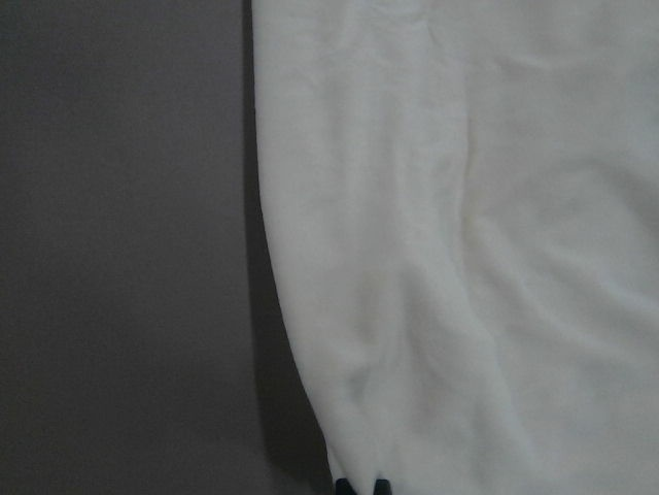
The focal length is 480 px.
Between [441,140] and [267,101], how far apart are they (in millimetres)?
66

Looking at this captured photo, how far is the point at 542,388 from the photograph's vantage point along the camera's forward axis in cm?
18.1

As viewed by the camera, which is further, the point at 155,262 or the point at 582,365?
the point at 582,365

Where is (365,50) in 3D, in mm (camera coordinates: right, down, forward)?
(13, -73, 175)

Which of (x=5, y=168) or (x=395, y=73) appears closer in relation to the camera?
(x=5, y=168)

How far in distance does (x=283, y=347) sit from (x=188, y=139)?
0.078m

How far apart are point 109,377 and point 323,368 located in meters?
0.069

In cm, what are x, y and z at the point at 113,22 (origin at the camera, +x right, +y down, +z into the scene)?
(-7.2, -7.6, 15.9)

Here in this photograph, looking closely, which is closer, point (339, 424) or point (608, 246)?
point (339, 424)

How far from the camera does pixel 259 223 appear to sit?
166 millimetres

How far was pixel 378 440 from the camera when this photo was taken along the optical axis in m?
0.150

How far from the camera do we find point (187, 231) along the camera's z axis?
16.1 centimetres

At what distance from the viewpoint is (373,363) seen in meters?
0.156

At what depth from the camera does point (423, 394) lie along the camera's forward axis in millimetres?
159

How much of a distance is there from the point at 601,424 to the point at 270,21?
0.639 feet

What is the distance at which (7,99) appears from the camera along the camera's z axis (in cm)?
15.1

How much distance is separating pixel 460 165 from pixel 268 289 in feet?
0.284

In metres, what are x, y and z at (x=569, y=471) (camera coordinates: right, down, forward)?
(0.090, 0.083, 0.178)

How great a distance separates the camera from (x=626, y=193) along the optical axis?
194 mm

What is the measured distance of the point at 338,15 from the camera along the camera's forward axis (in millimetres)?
173

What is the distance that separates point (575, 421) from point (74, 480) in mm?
177
